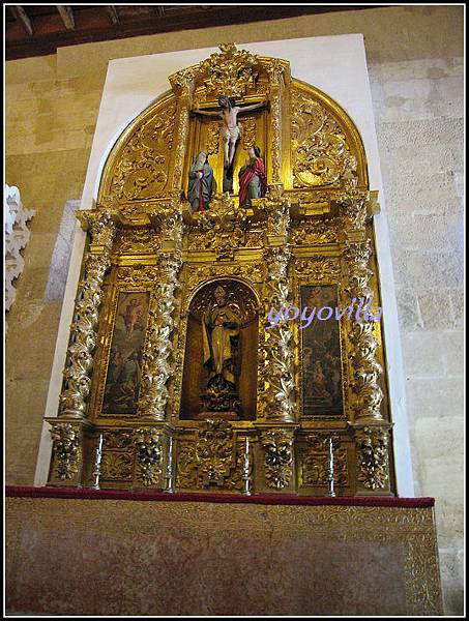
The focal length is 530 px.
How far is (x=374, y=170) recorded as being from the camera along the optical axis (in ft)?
22.1

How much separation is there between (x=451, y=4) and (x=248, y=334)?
5.97 metres

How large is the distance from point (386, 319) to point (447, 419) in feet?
4.15

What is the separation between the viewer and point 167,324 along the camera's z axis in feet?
20.3

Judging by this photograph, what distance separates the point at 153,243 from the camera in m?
6.97

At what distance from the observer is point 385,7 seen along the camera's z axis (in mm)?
8164

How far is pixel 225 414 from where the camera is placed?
5926 mm

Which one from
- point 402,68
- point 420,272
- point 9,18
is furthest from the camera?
point 9,18

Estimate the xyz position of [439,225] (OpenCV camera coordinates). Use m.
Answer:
(2.57, -1.07, 6.61)

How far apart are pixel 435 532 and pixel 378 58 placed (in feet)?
22.2

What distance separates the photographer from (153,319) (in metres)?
6.23

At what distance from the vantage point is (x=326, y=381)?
5855 millimetres

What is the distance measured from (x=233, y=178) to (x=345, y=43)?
2.57 m

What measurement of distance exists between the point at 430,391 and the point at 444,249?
1795 millimetres

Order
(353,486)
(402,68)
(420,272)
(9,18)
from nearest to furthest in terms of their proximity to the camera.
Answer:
1. (353,486)
2. (420,272)
3. (402,68)
4. (9,18)

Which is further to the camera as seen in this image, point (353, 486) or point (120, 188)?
point (120, 188)

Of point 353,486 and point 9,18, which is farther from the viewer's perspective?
point 9,18

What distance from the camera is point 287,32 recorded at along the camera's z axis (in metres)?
8.27

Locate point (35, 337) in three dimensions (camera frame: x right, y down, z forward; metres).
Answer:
(-2.65, 0.37, 7.03)

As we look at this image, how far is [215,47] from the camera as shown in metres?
8.23

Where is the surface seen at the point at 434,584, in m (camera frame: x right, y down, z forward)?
(1.41, 1.93, 3.72)

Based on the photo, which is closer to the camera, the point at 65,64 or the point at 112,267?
the point at 112,267

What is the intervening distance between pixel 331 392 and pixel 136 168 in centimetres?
425
